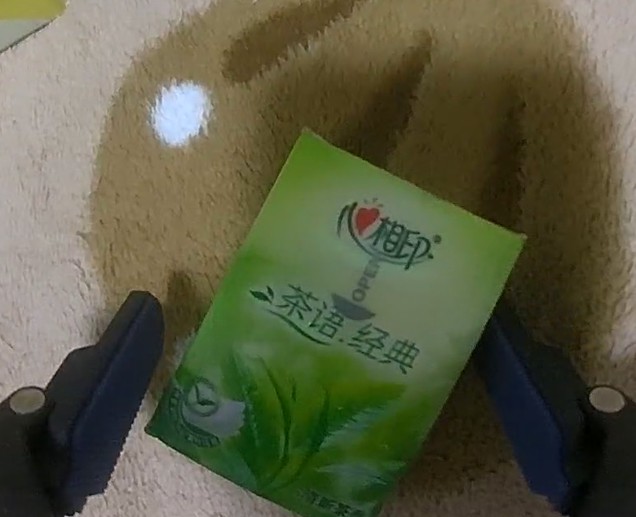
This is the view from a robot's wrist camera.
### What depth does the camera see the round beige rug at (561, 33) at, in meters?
Approximately 0.115 meters.

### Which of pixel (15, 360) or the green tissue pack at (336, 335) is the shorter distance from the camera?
The nearer one is the green tissue pack at (336, 335).

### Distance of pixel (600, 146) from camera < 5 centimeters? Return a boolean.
False

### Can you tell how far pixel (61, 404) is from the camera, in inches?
Roughly 3.0 inches from the viewpoint.

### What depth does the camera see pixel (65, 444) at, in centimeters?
I'd estimate 6.8 centimeters.

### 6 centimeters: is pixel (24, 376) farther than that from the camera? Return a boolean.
True

